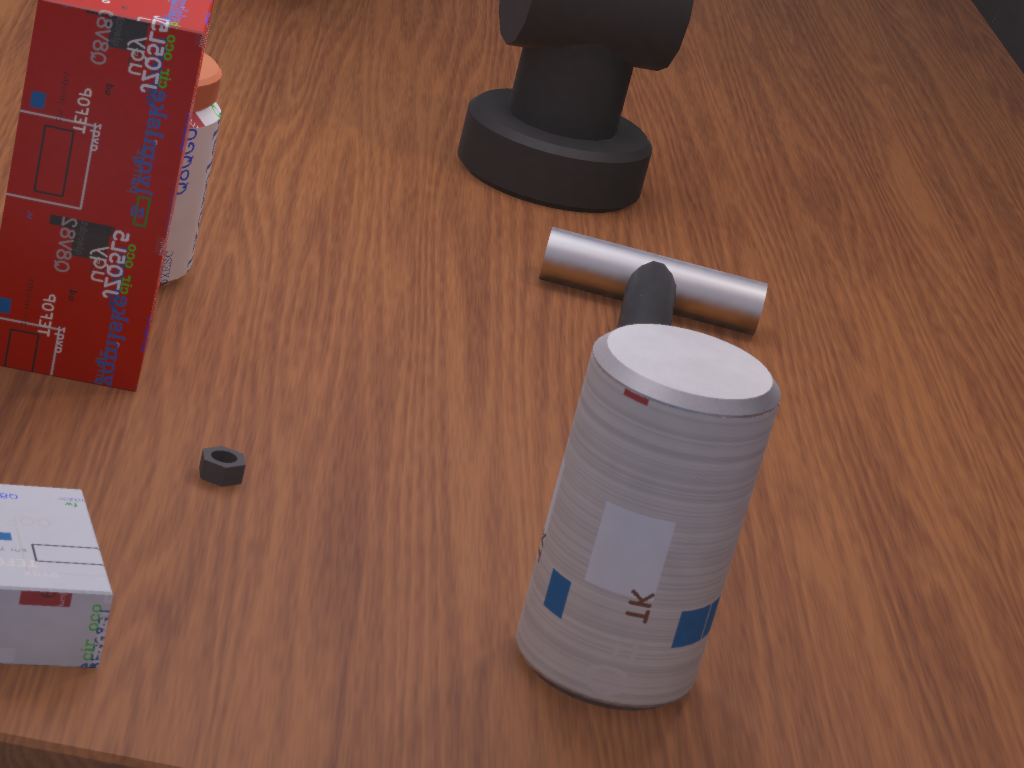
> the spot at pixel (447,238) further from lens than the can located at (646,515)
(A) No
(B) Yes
B
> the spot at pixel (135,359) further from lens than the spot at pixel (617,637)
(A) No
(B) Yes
B
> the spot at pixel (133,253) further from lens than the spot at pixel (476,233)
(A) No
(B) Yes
A
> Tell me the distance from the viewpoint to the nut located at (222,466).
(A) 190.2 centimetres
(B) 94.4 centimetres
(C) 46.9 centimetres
B
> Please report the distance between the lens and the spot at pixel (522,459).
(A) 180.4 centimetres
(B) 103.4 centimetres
B
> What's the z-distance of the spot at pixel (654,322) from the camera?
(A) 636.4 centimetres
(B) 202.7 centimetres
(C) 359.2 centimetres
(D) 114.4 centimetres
D
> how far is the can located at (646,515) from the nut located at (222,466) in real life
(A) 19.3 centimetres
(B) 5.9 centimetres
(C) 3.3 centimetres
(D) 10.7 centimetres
A
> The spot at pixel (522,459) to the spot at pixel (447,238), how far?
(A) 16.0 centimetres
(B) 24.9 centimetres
B
